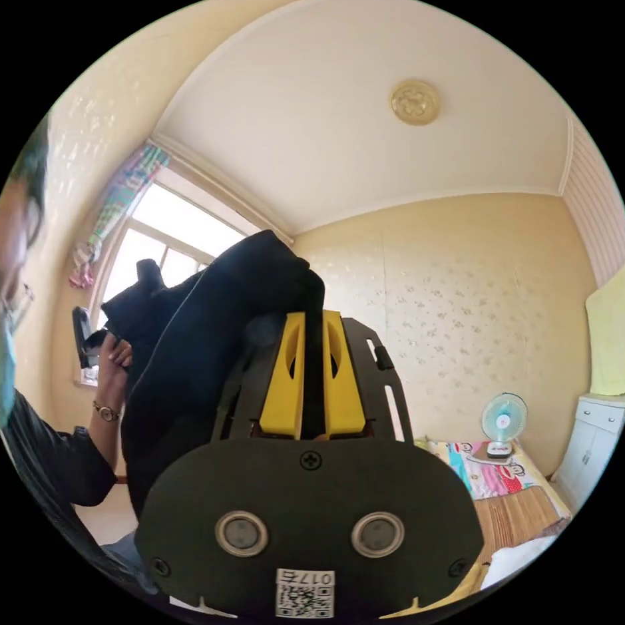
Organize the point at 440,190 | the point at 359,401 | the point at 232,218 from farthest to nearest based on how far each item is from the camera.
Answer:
the point at 232,218
the point at 440,190
the point at 359,401

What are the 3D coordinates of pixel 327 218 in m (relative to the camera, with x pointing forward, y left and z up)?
(2.727, -0.246, 1.487)

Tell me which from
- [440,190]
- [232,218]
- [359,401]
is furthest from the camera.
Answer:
[232,218]

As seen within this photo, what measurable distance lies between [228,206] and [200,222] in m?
0.442

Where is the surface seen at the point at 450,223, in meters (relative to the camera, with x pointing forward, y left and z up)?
(1.654, -1.591, 1.034)

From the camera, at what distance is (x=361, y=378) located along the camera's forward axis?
0.073 metres

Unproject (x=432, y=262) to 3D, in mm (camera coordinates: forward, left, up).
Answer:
(1713, -1285, 539)

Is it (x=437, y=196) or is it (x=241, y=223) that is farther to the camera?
(x=241, y=223)

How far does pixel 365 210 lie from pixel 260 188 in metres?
1.543

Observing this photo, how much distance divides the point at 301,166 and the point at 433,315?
2271mm

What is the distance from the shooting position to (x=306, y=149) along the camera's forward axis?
1.643 meters

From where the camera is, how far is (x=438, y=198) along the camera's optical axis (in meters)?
1.787

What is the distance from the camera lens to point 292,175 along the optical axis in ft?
6.627

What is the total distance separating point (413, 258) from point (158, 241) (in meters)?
2.928

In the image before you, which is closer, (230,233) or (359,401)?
(359,401)

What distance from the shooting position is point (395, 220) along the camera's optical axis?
208.3 centimetres

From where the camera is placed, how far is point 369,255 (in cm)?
219.8

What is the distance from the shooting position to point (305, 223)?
9.500 ft

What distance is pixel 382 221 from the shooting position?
7.222 ft

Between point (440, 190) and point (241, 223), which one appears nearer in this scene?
point (440, 190)

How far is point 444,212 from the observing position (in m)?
1.714

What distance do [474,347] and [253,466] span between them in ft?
6.614

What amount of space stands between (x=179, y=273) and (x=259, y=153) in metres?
1.750
